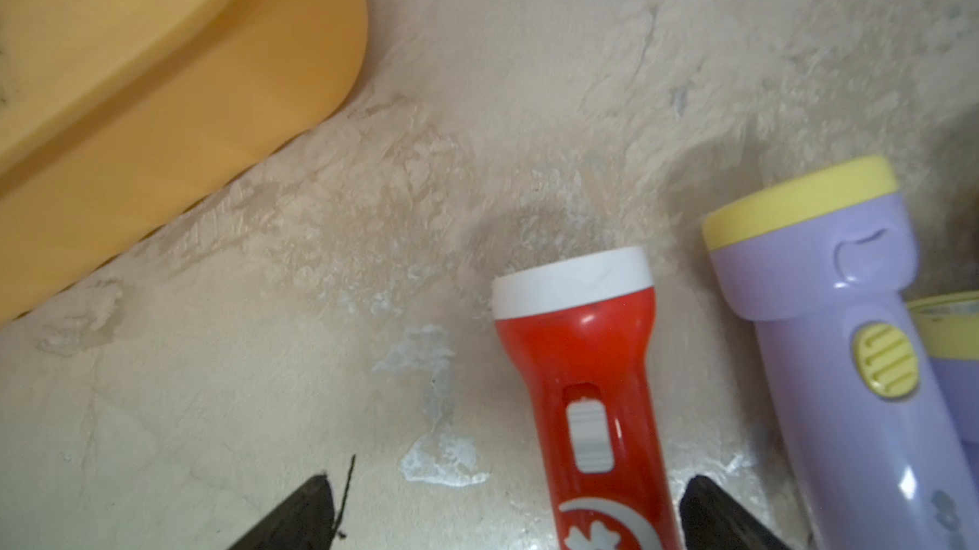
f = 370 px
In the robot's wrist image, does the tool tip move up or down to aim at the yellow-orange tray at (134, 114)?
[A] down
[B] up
B
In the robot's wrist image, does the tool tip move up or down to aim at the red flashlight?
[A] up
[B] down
A
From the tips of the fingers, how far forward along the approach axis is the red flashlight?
0.007 m
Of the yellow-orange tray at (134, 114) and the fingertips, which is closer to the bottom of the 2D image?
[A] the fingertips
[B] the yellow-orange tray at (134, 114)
A
